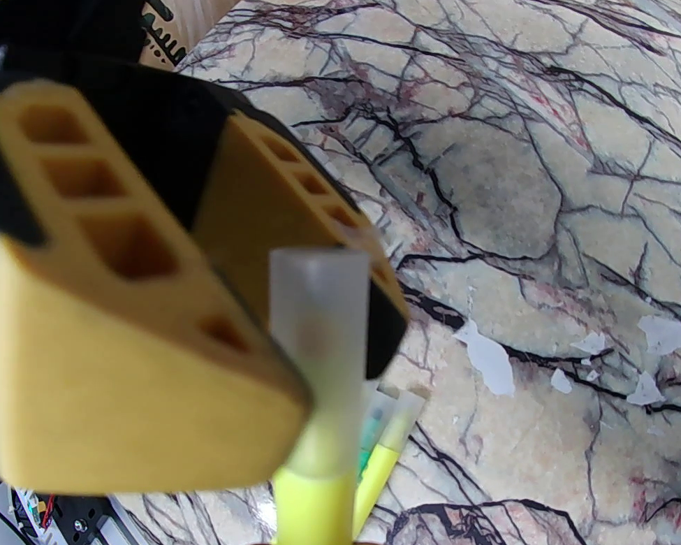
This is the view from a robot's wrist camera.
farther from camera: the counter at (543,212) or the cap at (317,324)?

the counter

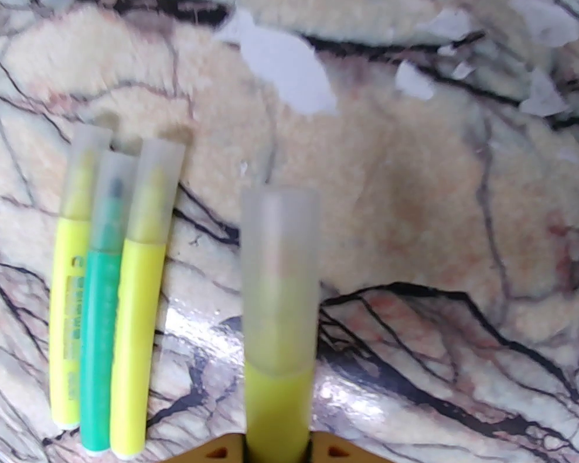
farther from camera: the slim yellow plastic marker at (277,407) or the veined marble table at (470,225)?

the veined marble table

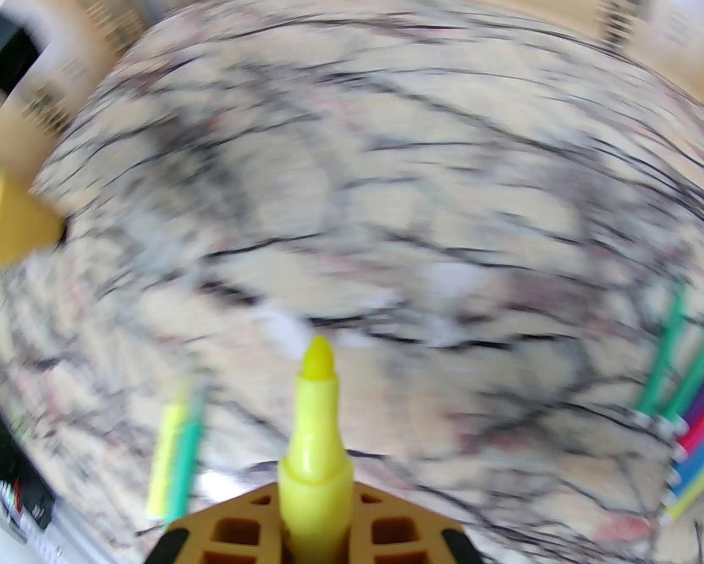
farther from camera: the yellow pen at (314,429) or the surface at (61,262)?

the surface at (61,262)

